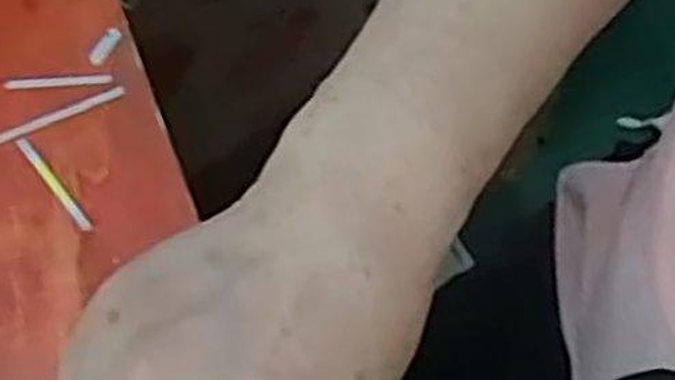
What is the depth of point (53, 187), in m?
0.340
